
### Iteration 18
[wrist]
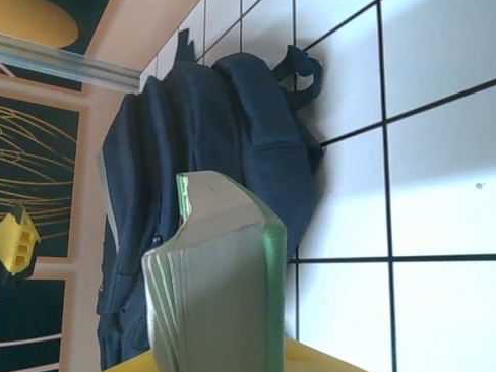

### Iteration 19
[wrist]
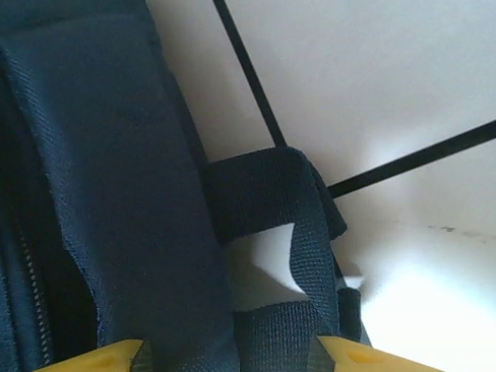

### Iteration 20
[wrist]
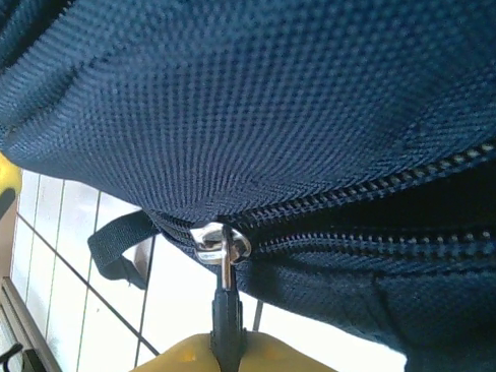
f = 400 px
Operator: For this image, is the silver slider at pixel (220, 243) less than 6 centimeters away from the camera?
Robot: No.
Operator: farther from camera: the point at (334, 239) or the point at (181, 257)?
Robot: The point at (181, 257).
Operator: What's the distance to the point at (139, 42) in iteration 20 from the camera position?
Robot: ~5.2 centimeters.
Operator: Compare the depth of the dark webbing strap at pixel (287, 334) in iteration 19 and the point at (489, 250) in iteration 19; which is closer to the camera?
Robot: The point at (489, 250) in iteration 19.
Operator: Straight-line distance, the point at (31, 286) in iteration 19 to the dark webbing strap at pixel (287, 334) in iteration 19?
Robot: ~7.8 centimeters.
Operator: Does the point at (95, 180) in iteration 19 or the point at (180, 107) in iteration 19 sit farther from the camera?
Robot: The point at (180, 107) in iteration 19.
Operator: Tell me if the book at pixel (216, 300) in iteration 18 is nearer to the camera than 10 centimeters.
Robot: Yes.
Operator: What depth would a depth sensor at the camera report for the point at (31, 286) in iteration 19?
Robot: ~9.3 centimeters.
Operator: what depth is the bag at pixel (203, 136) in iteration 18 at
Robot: ~32.2 centimeters.
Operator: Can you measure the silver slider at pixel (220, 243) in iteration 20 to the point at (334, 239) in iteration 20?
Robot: ~2.6 centimeters.
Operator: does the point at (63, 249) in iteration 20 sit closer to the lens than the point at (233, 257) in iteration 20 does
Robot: No.
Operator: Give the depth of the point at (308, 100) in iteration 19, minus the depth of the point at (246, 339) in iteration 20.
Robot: 3.6 centimeters.
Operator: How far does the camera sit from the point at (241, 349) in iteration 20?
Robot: ~7.9 centimeters.
